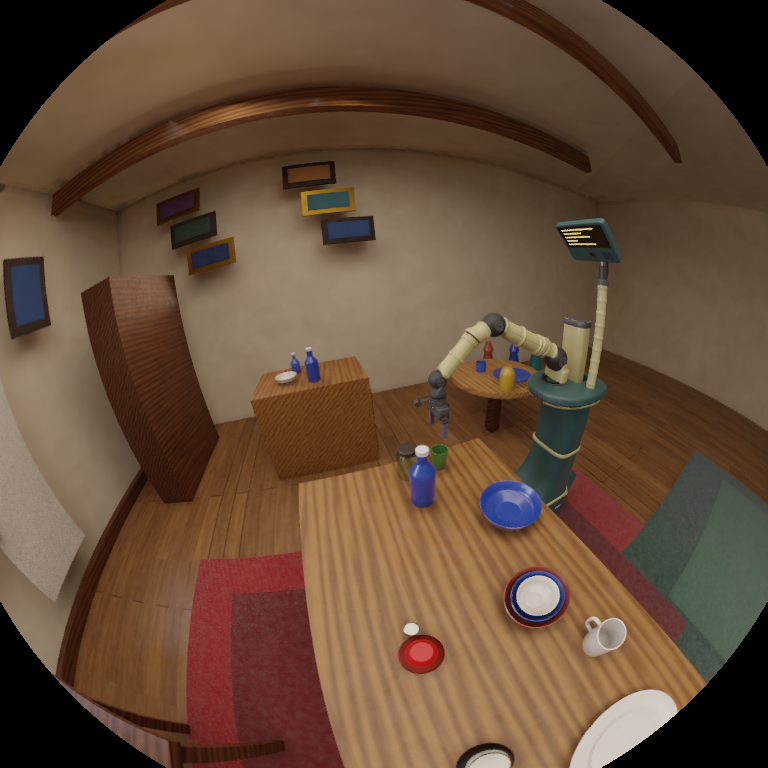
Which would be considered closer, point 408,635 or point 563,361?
point 408,635

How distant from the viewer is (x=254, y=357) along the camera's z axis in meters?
2.945

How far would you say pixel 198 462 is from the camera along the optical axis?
82.49 inches

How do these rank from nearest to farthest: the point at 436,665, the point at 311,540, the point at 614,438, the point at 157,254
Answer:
the point at 436,665
the point at 311,540
the point at 614,438
the point at 157,254

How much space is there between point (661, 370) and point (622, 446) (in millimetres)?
3219

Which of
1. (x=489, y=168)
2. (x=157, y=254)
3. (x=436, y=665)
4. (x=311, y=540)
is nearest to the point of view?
(x=436, y=665)

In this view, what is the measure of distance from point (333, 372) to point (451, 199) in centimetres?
276.1

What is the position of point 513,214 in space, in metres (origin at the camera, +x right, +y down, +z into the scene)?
(1.948, -2.550, 3.103)

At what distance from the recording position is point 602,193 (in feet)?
9.111

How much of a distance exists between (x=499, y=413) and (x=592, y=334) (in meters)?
4.268

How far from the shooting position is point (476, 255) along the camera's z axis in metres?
3.215

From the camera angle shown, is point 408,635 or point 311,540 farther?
point 311,540

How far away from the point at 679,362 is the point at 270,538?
631.2 centimetres

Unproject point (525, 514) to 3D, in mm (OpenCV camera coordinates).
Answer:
(482, 444, 741)

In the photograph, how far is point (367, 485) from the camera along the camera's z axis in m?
1.000

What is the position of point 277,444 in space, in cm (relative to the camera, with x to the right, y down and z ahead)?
(-84.1, 47.8, 194.9)

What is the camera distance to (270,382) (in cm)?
206.8

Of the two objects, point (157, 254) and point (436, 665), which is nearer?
point (436, 665)

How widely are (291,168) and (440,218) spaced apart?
191.5 cm

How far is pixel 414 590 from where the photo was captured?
576mm

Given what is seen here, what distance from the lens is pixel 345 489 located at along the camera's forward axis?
0.987 meters

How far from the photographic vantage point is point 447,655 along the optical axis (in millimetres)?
382

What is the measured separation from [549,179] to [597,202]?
175.2 cm
